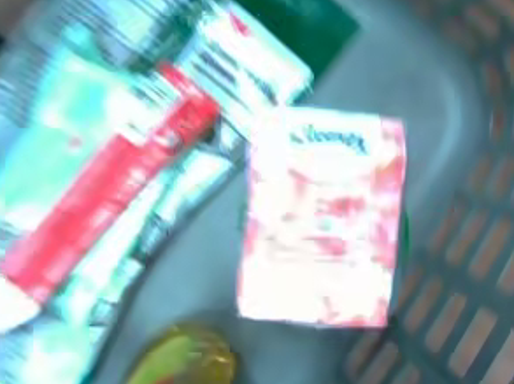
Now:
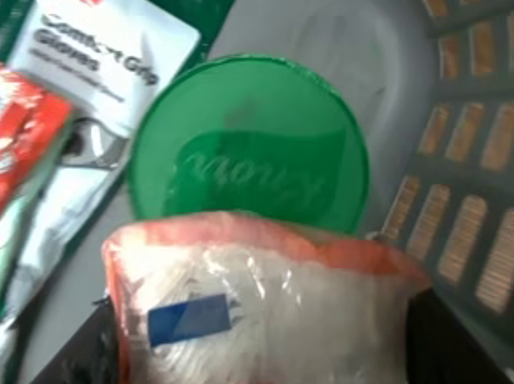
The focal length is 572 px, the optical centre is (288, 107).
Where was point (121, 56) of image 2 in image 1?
[254, 79]
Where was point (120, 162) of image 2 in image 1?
[239, 156]
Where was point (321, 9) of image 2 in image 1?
[405, 70]
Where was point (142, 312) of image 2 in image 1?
moved
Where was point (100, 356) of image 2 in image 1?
on the gripper
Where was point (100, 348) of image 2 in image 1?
on the gripper
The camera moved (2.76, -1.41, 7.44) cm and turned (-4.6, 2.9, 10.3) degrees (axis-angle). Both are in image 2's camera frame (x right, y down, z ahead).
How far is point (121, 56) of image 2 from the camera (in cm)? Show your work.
In image 1: (254, 79)
Lens distortion: small
Corrected for the turn = (254, 79) rotated by (4.6, -2.9, -10.3) degrees = (216, 42)
Shift in x = 216 − 121 = 95 px
Pixels from centre = 216 − 288 = -72 px
Depth = (focal length × move right − pixels from centre × move ahead) / shift = (572 × 2.76 − (-72) × 7.44) / 95 = (1578.72 − (-535.68)) / 95 = 2114.4 / 95 = 22.3 cm
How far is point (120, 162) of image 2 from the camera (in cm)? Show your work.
In image 1: (239, 156)
Lens distortion: small
Corrected for the turn = (239, 156) rotated by (4.6, -2.9, -10.3) degrees = (216, 121)
Shift in x = 216 − 120 = 96 px
Pixels from centre = 216 − 288 = -72 px
Depth = (focal length × move right − pixels from centre × move ahead) / shift = (572 × 2.76 − (-72) × 7.44) / 96 = (1578.72 − (-535.68)) / 96 = 2114.4 / 96 = 22.0 cm
